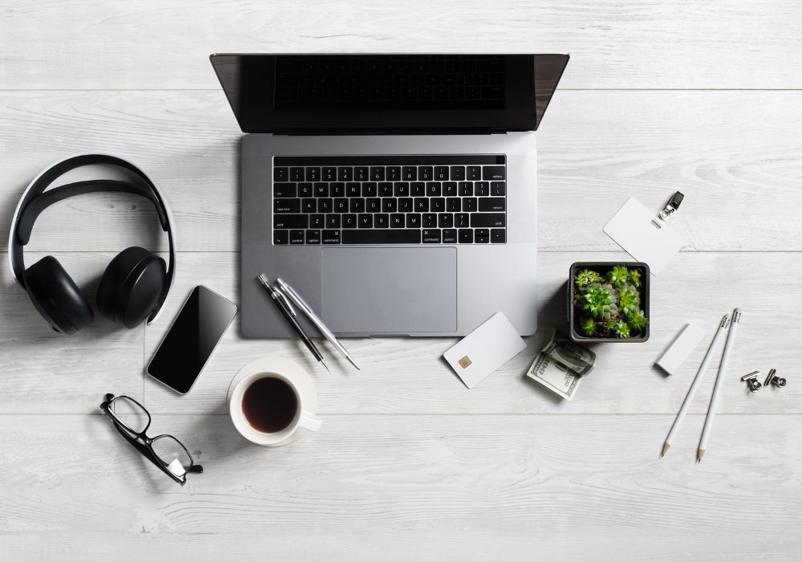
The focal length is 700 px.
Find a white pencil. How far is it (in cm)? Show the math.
Position in the image: (718, 385)
Opposite edges: (698, 461), (738, 310)
Span in pixels = √((738 - 698)² + (461 - 310)²) = 156 px
True span ≈ 18.6 cm
Distance from the camera = focal length × true span / span in pixels = 700 × 18.6 / 156 = 83.5 cm
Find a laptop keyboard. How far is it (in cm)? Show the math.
Position in the image: (390, 199)
Opposite edges: (273, 201), (505, 199)
Span in pixels = √((505 - 273)² + (201 - 199)²) = 232 px
True span ≈ 27.5 cm
Distance from the camera = focal length × true span / span in pixels = 700 × 27.5 / 232 = 83.0 cm
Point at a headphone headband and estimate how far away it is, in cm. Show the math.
Position in the image: (69, 190)
Opposite edges: (18, 205), (172, 213)
Span in pixels = √((172 - 18)² + (213 - 205)²) = 154 px
True span ≈ 18.3 cm
Distance from the camera = focal length × true span / span in pixels = 700 × 18.3 / 154 = 83.2 cm
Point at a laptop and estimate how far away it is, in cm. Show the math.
Position in the image: (390, 189)
Opposite edges: (241, 177), (535, 201)
Span in pixels = √((535 - 241)² + (201 - 177)²) = 295 px
True span ≈ 34.8 cm
Distance from the camera = focal length × true span / span in pixels = 700 × 34.8 / 295 = 82.6 cm
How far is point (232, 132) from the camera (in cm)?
85.3
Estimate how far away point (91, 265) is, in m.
0.847
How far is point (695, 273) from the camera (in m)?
0.843
